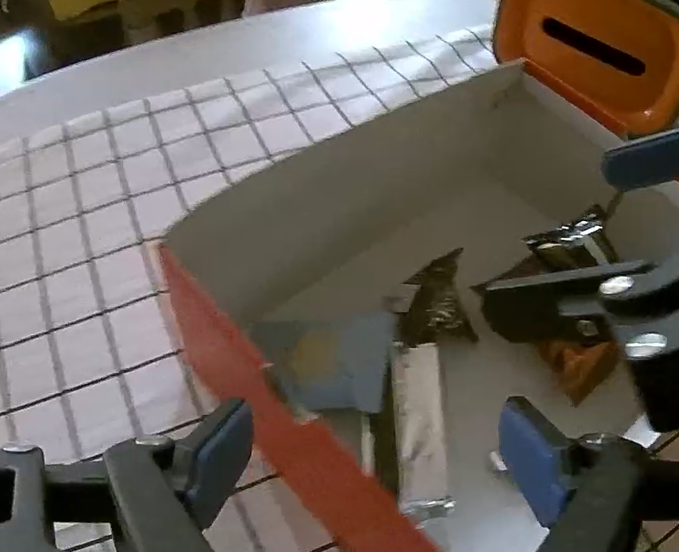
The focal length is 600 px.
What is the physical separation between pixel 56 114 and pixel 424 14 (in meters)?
0.410

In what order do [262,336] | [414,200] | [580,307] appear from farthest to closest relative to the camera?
[414,200] > [262,336] > [580,307]

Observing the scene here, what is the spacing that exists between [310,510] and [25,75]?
2135mm

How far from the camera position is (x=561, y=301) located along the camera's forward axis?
0.502ft

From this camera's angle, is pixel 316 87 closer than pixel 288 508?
No

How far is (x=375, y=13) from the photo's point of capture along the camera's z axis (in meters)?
0.629

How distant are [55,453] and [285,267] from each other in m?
0.178

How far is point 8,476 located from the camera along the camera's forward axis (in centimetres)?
8.4

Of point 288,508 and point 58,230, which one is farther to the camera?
point 58,230

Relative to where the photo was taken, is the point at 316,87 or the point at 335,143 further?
the point at 316,87

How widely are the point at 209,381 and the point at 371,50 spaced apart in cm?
39.6

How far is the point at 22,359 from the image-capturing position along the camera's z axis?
34.9 centimetres

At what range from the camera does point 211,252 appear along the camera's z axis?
0.307m

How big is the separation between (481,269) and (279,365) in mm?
156

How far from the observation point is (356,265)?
40.4cm

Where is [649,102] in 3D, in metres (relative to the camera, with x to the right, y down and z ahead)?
(0.270, -0.152, 0.464)

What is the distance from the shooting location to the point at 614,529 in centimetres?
6.8

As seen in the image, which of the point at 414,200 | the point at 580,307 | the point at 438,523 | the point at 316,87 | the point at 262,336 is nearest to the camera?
the point at 580,307

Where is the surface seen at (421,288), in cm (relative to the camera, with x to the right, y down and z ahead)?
(4.7, 0.7, 34.8)

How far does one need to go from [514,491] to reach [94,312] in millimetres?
281

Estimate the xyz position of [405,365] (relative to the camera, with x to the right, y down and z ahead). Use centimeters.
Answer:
(3.7, 5.0, 33.5)

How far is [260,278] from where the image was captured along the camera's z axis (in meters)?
0.350

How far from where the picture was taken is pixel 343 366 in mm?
316
